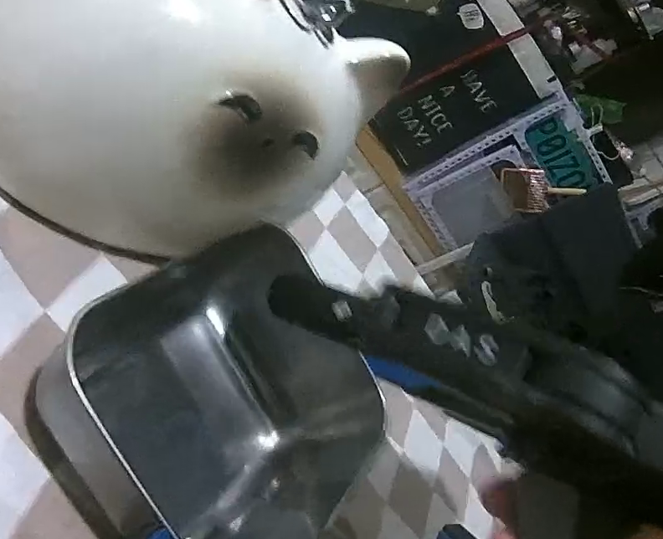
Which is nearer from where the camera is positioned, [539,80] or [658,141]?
[539,80]

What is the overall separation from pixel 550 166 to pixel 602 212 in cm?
20.7

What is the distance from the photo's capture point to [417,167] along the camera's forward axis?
1.98 metres

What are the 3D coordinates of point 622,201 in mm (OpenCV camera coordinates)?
(889, -241, 1779)

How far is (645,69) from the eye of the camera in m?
1.84

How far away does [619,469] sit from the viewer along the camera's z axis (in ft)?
0.51

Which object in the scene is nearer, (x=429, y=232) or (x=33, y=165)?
(x=33, y=165)

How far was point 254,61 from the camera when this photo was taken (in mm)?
195

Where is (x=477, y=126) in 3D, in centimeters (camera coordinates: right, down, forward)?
(44.4, -44.8, 185.7)

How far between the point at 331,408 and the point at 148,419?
0.249ft

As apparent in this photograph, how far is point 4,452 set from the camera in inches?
6.46

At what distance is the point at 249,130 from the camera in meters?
0.21

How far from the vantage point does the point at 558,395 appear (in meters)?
0.16

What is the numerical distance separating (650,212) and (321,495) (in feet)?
6.13

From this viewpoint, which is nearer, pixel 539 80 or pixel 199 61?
pixel 199 61

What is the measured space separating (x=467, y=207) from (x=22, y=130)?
6.024ft

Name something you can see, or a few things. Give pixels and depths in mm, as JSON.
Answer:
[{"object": "metal tray", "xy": [214, 434], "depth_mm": 229}, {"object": "upturned cat-faced bowl", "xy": [155, 90], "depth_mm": 183}]

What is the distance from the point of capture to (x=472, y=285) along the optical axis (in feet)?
5.31
